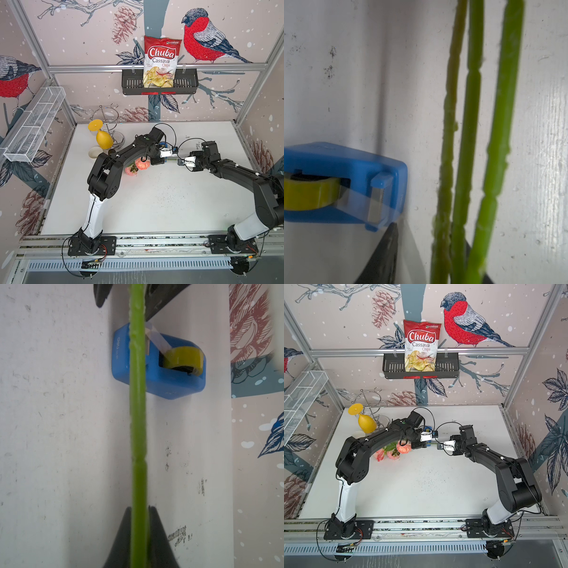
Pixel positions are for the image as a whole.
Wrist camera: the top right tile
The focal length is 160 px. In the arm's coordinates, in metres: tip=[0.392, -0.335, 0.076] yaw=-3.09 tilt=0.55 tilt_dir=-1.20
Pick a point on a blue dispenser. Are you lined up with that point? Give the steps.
Blue dispenser: at (332, 157)
Going straight down, the gripper lands at: (433, 197)
Error right in the image: about -0.077 m
Error up in the image: about 0.038 m
Image right, in the arm's axes = (cos(yaw), sin(yaw)) = (cos(-3.09), sin(-3.09)) = (-0.999, -0.052)
Image up, in the arm's axes = (-sin(yaw), cos(yaw)) = (0.052, -0.999)
Move = error right * image right + error up * image up = -0.077 * (-0.999, -0.052) + 0.038 * (0.052, -0.999) = (0.079, -0.034) m
Goal = tip + move = (0.392, -0.335) + (0.079, -0.034) = (0.471, -0.369) m
Distance to move = sqrt(0.079^2 + (-0.034)^2) = 0.086 m
Lined up (within 0.02 m)? 0.086 >= 0.02, so no
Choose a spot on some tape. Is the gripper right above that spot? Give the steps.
Tape: at (303, 194)
Going straight down, the gripper lands at: (433, 197)
Error right in the image: about -0.083 m
Error up in the image: about 0.015 m
Image right, in the arm's axes = (cos(yaw), sin(yaw)) = (cos(-3.09), sin(-3.09)) = (-0.999, -0.052)
Image up, in the arm's axes = (-sin(yaw), cos(yaw)) = (0.052, -0.999)
Move = error right * image right + error up * image up = -0.083 * (-0.999, -0.052) + 0.015 * (0.052, -0.999) = (0.084, -0.011) m
Goal = tip + move = (0.392, -0.335) + (0.084, -0.011) = (0.476, -0.346) m
Distance to move = sqrt(0.084^2 + (-0.011)^2) = 0.085 m
Lined up (within 0.02 m)? 0.085 >= 0.02, so no
